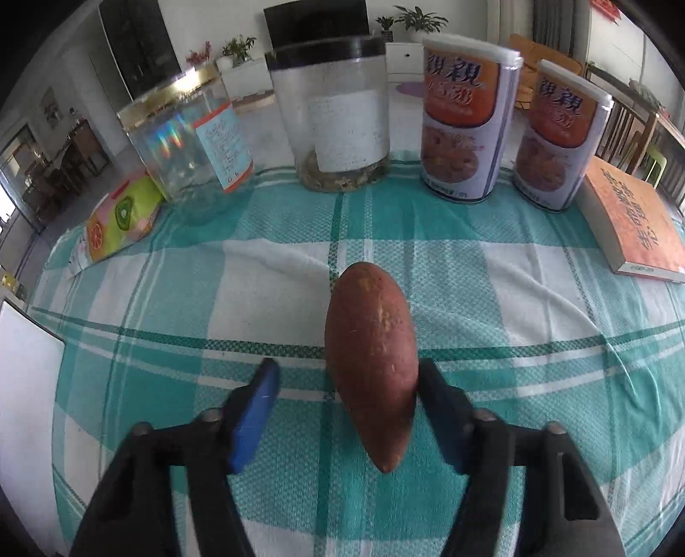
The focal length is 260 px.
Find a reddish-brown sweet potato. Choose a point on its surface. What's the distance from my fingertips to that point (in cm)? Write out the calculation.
Where the fingertips would meet: at (349, 367), depth ≈ 12.9 cm
Reddish-brown sweet potato: at (372, 358), depth ≈ 9.0 cm
Ahead = object depth − fingertip depth = 9.0 − 12.9 = -3.9 cm
Right of the fingertips ≈ 0.8 cm
Down from the fingertips ≈ -1.4 cm
Distance = √(ahead² + right² + down²) = √((-3.9)² + 0.8² + (-1.4)²) = 4.2 cm
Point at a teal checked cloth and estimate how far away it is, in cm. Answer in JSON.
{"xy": [522, 312], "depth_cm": 12.7}
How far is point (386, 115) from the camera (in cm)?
14.1
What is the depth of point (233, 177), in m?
0.178
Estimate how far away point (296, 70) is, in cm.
10.9
